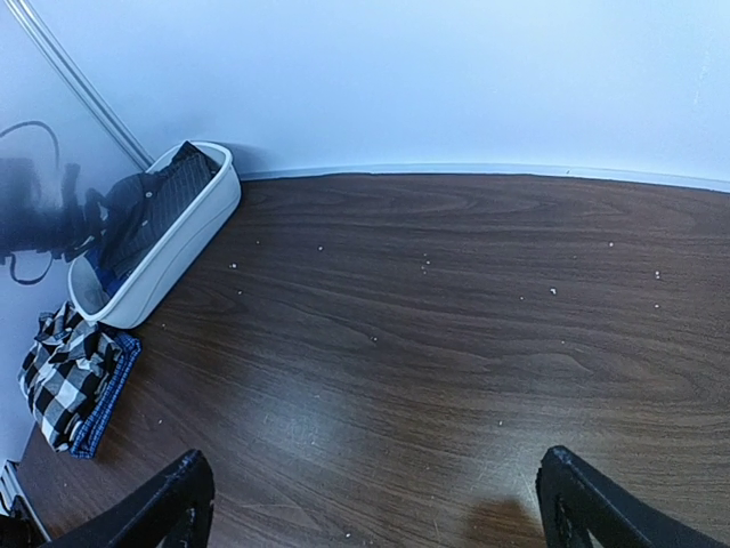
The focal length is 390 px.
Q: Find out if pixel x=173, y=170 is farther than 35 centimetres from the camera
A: yes
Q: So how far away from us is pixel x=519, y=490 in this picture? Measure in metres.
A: Pixel x=519, y=490 has a depth from the camera of 0.256 metres.
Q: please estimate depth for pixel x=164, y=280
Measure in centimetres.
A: The camera sees pixel x=164, y=280 at a depth of 52.2 centimetres.
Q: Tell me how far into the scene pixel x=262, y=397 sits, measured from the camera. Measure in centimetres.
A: Seen from the camera, pixel x=262, y=397 lies at a depth of 38.6 centimetres.
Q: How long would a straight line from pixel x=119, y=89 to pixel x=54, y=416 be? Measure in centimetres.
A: Straight-line distance, pixel x=119, y=89 to pixel x=54, y=416: 59.8 centimetres.
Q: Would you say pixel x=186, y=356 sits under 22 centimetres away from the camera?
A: no
